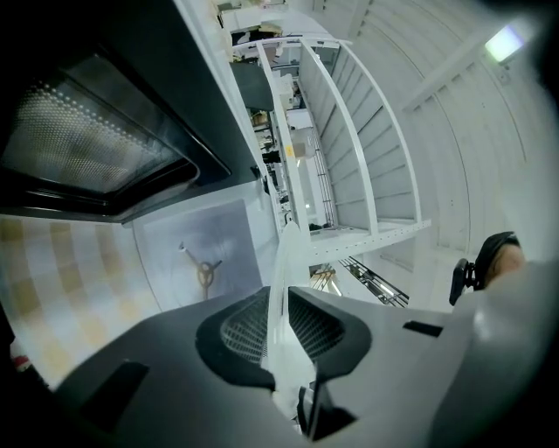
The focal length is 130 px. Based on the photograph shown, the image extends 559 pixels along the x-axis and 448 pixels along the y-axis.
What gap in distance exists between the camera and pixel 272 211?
0.14 meters

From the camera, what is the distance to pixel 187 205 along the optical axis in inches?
5.40

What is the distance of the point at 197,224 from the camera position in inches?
11.42

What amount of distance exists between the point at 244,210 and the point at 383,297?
4.67 meters

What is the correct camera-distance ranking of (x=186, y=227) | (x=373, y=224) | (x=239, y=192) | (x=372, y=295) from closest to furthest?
(x=239, y=192) → (x=186, y=227) → (x=373, y=224) → (x=372, y=295)

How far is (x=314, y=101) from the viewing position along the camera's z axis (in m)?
1.02

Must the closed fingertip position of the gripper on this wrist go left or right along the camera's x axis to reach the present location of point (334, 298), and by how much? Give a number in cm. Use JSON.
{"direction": "right", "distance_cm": 2.8}

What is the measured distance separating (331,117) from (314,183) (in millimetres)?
4320

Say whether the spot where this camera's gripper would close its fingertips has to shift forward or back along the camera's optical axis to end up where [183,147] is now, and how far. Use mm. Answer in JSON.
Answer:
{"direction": "back", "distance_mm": 55}

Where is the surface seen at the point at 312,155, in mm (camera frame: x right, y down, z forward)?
(285, -579, 1045)

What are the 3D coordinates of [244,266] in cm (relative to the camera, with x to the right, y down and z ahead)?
(-11.4, 14.3, 41.1)

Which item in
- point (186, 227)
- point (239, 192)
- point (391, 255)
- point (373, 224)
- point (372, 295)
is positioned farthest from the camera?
point (391, 255)

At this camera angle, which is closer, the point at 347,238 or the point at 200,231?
the point at 200,231

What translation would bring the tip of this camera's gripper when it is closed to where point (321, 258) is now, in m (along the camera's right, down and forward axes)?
(0.226, 0.144, 0.579)

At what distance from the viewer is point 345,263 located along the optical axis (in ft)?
16.62

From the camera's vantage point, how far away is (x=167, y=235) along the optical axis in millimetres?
197

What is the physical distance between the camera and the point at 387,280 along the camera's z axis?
134.65 inches

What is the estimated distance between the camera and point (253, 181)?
13.5cm

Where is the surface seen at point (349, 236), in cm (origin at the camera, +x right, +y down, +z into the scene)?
(45.0, 9.0, 77.8)

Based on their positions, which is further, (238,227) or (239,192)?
(238,227)

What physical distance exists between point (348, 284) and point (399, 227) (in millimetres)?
4348

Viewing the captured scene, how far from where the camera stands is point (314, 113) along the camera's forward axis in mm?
1122

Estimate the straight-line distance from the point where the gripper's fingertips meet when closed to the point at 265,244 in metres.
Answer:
0.05

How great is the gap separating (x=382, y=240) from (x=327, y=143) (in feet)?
3.09

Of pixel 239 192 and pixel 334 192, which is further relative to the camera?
pixel 334 192

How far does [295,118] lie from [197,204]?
6.19 metres

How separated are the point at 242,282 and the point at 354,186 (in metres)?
0.89
